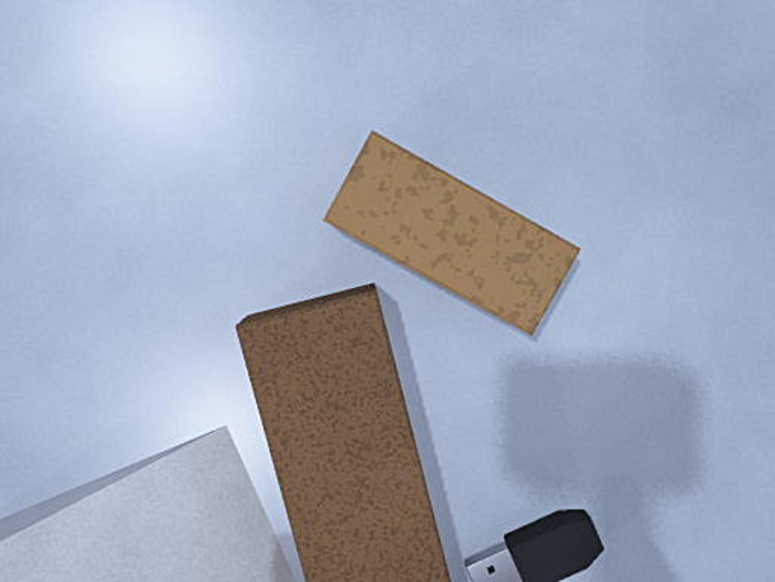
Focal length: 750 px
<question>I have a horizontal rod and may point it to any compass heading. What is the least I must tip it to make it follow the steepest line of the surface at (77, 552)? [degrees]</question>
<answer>27</answer>
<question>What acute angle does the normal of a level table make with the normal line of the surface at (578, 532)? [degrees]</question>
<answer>12</answer>
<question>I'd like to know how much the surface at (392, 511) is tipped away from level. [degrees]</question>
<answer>0</answer>
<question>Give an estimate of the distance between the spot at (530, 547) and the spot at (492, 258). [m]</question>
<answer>0.075</answer>
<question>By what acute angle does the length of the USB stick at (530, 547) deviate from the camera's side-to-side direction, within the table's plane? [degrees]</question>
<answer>24</answer>
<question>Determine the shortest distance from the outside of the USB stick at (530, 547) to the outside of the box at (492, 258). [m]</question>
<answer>0.050</answer>
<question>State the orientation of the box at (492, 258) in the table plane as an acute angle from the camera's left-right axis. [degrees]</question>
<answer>29</answer>
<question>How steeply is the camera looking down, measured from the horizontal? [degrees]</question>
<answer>84</answer>
